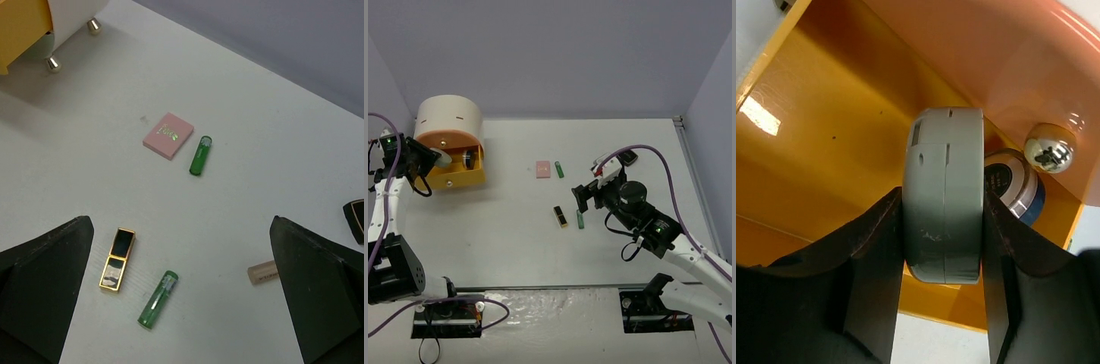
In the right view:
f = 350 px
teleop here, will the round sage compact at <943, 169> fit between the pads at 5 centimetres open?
yes
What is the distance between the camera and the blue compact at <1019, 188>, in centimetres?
around 22.5 centimetres
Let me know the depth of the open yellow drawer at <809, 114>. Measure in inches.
around 7.6 inches
